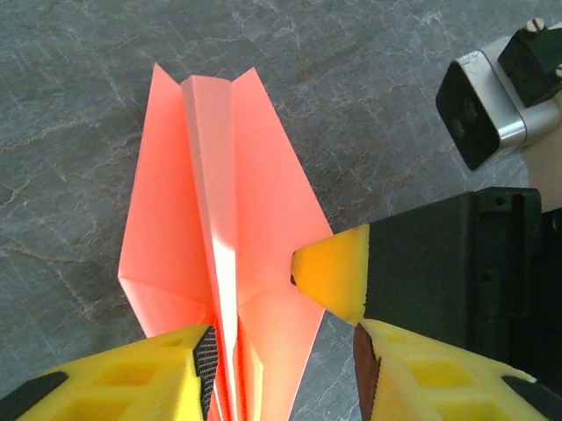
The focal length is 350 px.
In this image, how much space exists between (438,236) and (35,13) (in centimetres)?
18.3

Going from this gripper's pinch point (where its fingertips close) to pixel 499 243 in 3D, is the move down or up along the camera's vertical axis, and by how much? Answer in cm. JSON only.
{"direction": "up", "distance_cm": 2.4}

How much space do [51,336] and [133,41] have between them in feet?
0.437

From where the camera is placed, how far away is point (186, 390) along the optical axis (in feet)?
0.248

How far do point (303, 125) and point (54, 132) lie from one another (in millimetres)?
121

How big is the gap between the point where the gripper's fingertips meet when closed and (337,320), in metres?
0.102

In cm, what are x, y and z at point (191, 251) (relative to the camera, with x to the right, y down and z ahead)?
(-3.7, 1.7, 14.9)

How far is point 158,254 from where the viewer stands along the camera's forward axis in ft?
0.473

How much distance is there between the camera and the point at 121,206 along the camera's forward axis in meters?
0.149

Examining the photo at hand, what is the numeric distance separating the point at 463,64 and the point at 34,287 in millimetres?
185

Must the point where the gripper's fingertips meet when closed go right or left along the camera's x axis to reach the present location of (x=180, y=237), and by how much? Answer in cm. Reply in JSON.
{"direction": "left", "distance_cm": 4.3}

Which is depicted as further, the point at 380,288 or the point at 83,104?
the point at 83,104

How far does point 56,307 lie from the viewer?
0.134 m

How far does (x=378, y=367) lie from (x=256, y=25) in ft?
0.607

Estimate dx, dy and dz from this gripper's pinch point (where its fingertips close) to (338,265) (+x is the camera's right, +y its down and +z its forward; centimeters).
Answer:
(2.1, -1.5, 3.0)

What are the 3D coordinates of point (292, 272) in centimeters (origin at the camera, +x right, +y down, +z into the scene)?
(0.7, 2.6, 14.7)

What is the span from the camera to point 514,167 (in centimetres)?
27.6

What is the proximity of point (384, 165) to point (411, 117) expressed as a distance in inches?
1.78

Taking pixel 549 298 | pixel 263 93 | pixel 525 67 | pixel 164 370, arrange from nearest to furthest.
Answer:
1. pixel 164 370
2. pixel 549 298
3. pixel 525 67
4. pixel 263 93

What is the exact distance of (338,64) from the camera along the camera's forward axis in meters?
0.213

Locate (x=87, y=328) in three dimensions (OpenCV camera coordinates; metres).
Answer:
(-0.076, 0.047, 0.138)

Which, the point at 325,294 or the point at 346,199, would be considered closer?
the point at 325,294

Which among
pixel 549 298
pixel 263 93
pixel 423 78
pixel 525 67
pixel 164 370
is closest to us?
pixel 164 370

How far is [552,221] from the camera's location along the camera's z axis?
10.7cm

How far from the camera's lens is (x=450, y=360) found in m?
0.068

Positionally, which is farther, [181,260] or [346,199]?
[346,199]

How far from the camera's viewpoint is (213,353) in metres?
0.100
